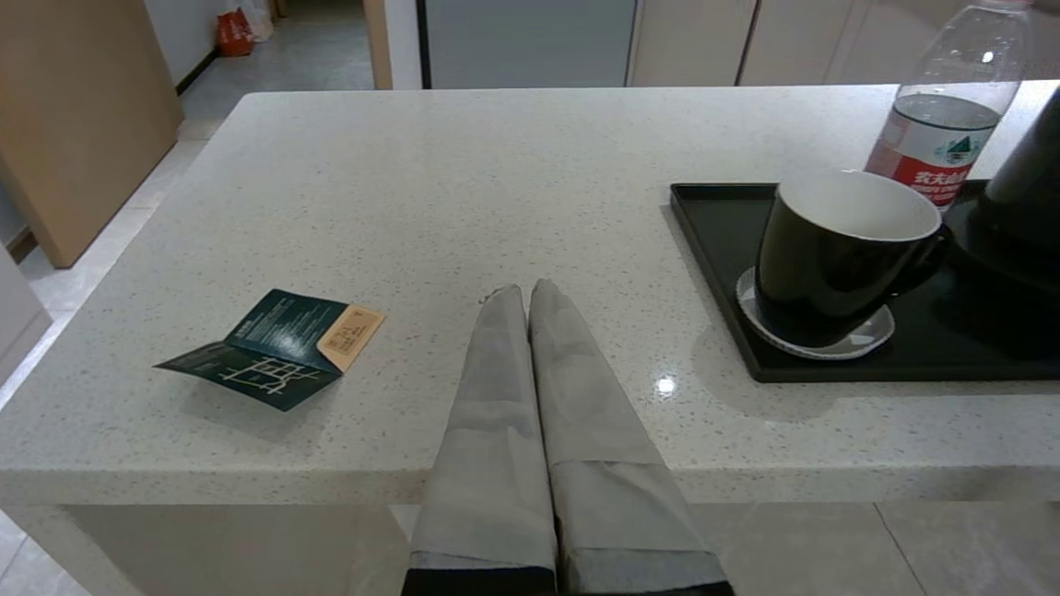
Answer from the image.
### Could you tell me the width of the mug?
[A] 99 millimeters
[B] 185 millimeters
A

### How far from the camera would you say the mug is?
[A] 73 millimeters
[B] 371 millimeters
[C] 216 millimeters
[D] 126 millimeters
B

